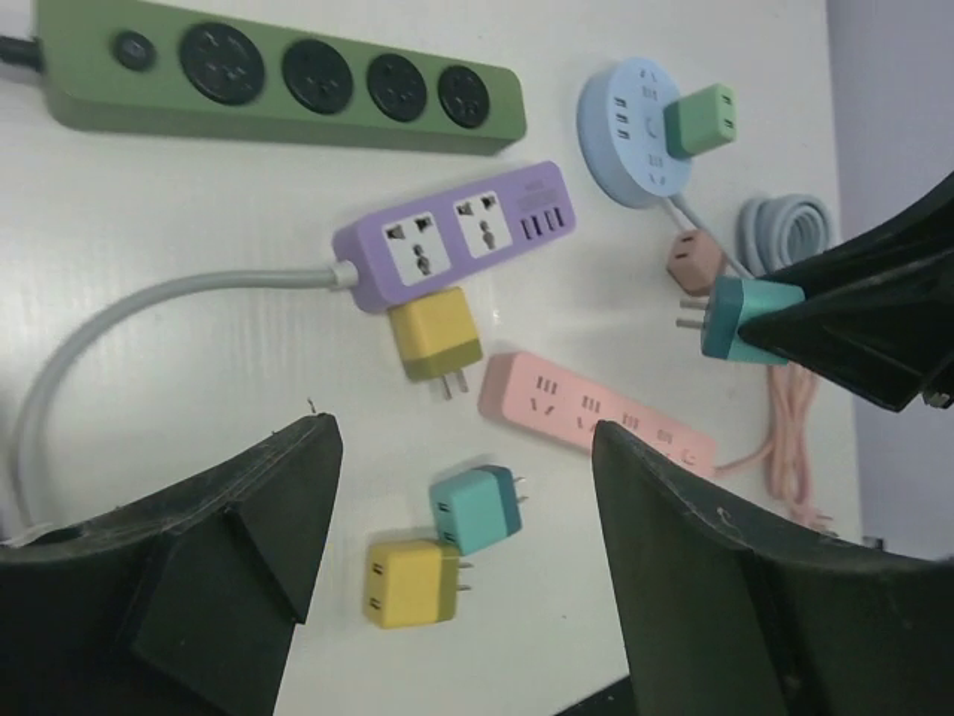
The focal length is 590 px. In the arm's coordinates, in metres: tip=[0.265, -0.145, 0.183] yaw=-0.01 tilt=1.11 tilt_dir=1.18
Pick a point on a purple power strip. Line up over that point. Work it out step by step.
Purple power strip: pixel (409, 249)
Spot straight below the gripper: (265, 421)
Error right in the picture ~ 0.062 m
Error up in the picture ~ 0.092 m
Picture right, in the arm's axes = (cos(yaw), sin(yaw)) = (cos(-0.01), sin(-0.01)) = (1.000, -0.010)
Picture up, in the arm's axes = (-sin(yaw), cos(yaw)) = (0.010, 1.000)
Move = error right * picture right + error up * picture up = 0.062 * (1.000, -0.010) + 0.092 * (0.010, 1.000) = (0.063, 0.091) m
Goal = tip + move = (0.265, -0.145) + (0.063, 0.091) = (0.328, -0.054) m
Length of the move = sqrt(0.063**2 + 0.091**2) = 0.111 m
Lined up to begin with (within 0.02 m)? 0.111 >= 0.02, so no
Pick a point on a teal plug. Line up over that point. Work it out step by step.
Teal plug: pixel (474, 506)
Spot straight below the gripper: (265, 421)
Error right in the picture ~ 0.112 m
Error up in the picture ~ -0.047 m
Picture right, in the arm's axes = (cos(yaw), sin(yaw)) = (cos(-0.01), sin(-0.01)) = (1.000, -0.010)
Picture up, in the arm's axes = (-sin(yaw), cos(yaw)) = (0.010, 1.000)
Move = error right * picture right + error up * picture up = 0.112 * (1.000, -0.010) + (-0.047) * (0.010, 1.000) = (0.112, -0.048) m
Goal = tip + move = (0.265, -0.145) + (0.112, -0.048) = (0.377, -0.193) m
Length of the move = sqrt(0.112**2 + (-0.048)**2) = 0.122 m
Lined up to begin with (within 0.02 m)? 0.122 >= 0.02, so no
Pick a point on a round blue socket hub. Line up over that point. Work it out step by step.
Round blue socket hub: pixel (620, 123)
Spot straight below the gripper: (265, 421)
Error right in the picture ~ 0.235 m
Error up in the picture ~ 0.220 m
Picture right, in the arm's axes = (cos(yaw), sin(yaw)) = (cos(-0.01), sin(-0.01)) = (1.000, -0.010)
Picture up, in the arm's axes = (-sin(yaw), cos(yaw)) = (0.010, 1.000)
Move = error right * picture right + error up * picture up = 0.235 * (1.000, -0.010) + 0.220 * (0.010, 1.000) = (0.237, 0.218) m
Goal = tip + move = (0.265, -0.145) + (0.237, 0.218) = (0.502, 0.073) m
Length of the move = sqrt(0.237**2 + 0.218**2) = 0.322 m
Lined up to begin with (within 0.02 m)? 0.322 >= 0.02, so no
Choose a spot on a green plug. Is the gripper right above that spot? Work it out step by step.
Green plug: pixel (701, 120)
Spot straight below the gripper: (265, 421)
Error right in the picture ~ 0.290 m
Error up in the picture ~ 0.228 m
Picture right, in the arm's axes = (cos(yaw), sin(yaw)) = (cos(-0.01), sin(-0.01)) = (1.000, -0.010)
Picture up, in the arm's axes = (-sin(yaw), cos(yaw)) = (0.010, 1.000)
Move = error right * picture right + error up * picture up = 0.290 * (1.000, -0.010) + 0.228 * (0.010, 1.000) = (0.292, 0.225) m
Goal = tip + move = (0.265, -0.145) + (0.292, 0.225) = (0.557, 0.080) m
Length of the move = sqrt(0.292**2 + 0.225**2) = 0.369 m
Lined up (within 0.02 m)? 0.369 >= 0.02, so no
